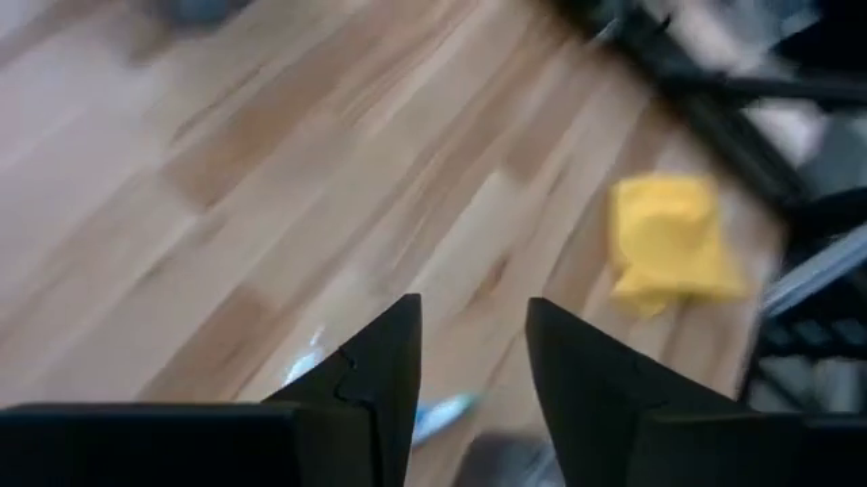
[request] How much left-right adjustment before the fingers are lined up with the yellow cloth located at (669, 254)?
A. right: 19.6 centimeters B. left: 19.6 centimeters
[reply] A. right: 19.6 centimeters
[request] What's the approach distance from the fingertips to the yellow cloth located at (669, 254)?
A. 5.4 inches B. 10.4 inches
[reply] B. 10.4 inches
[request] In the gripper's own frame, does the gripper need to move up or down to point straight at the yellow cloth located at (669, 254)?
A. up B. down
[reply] B. down
